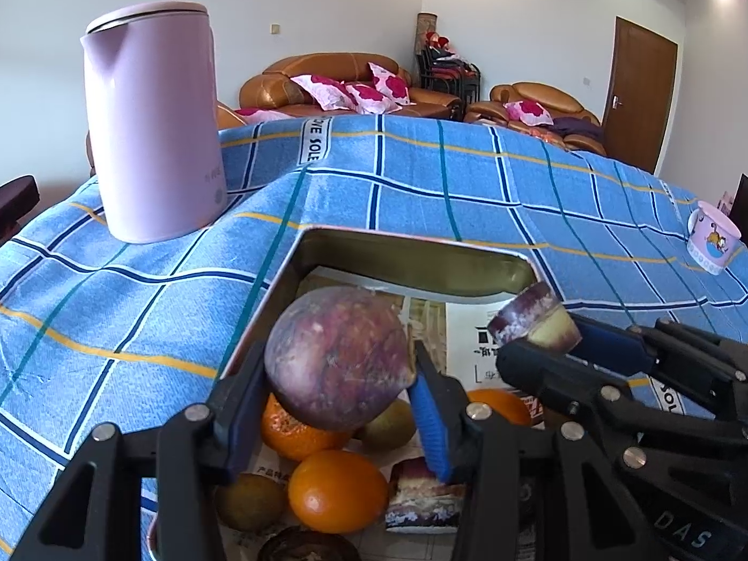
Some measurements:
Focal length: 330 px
- In this photo, which way must the tall pink kettle travel vertically to reach the dark wrinkled fruit at (336, 357): up or down?
= down
- Along the horizontal axis of the image, is the tall pink kettle left or right of the dark wrinkled fruit at (336, 357)?
= left
- Relative to the dark wrinkled fruit at (336, 357), is the tall pink kettle closer to or farther from the camera?
= farther
- Can you confirm whether the dark wrinkled fruit at (336, 357) is narrower than 3 inches? Reply YES or NO.
= YES
